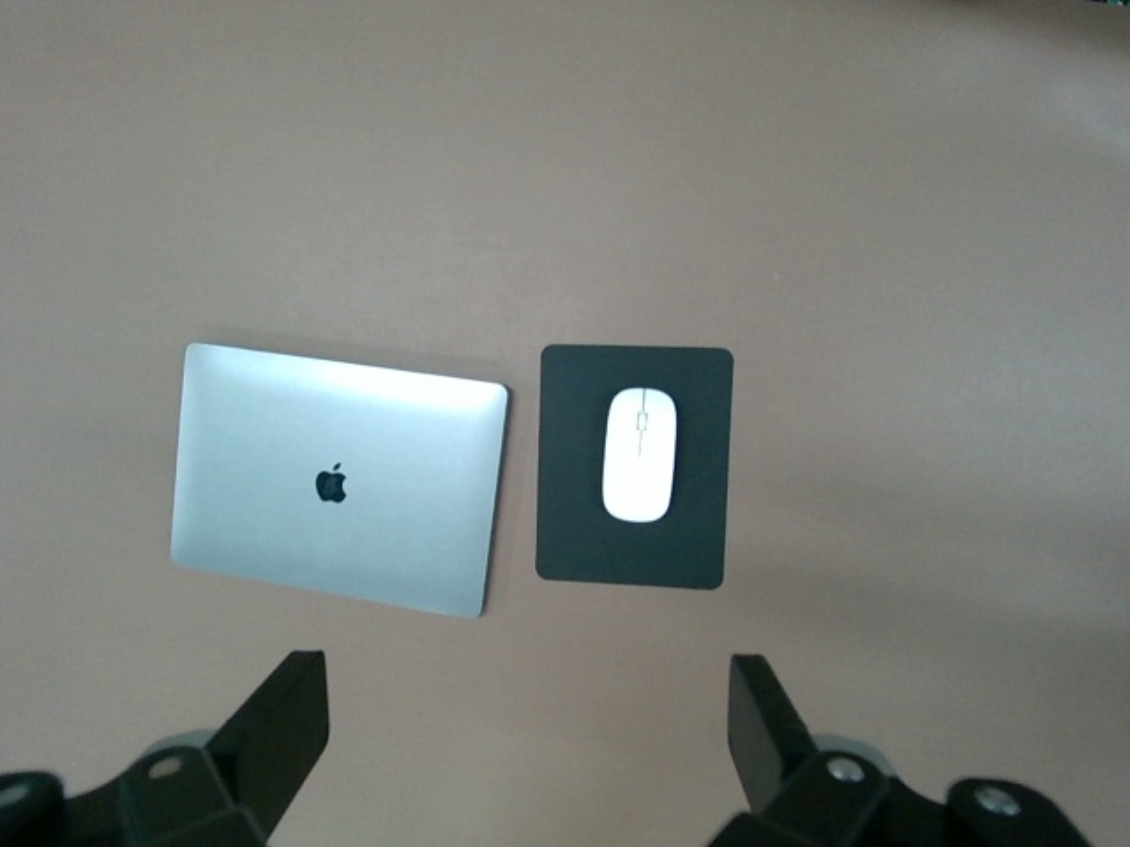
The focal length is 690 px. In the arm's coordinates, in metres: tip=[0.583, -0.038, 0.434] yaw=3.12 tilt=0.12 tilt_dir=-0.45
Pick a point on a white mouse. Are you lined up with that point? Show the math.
White mouse: at (641, 413)
Going straight down, the gripper lands at: (613, 484)
Offset right in the image ~ 0.025 m
Offset up in the image ~ 0.060 m
Image right, in the arm's axes = (cos(yaw), sin(yaw)) = (cos(3.12), sin(3.12)) = (-1.000, 0.022)
Image up, in the arm's axes = (-sin(yaw), cos(yaw)) = (-0.022, -1.000)
Move = offset right * image right + offset up * image up = 0.025 * (-1.000, 0.022) + 0.060 * (-0.022, -1.000) = (-0.026, -0.059) m
Target = tip + move = (0.583, -0.038) + (-0.026, -0.059) = (0.557, -0.097) m
Distance to move = sqrt((-0.026)**2 + (-0.059)**2) = 0.064 m
Lined up (within 0.02 m)? 0.064 >= 0.02, so no
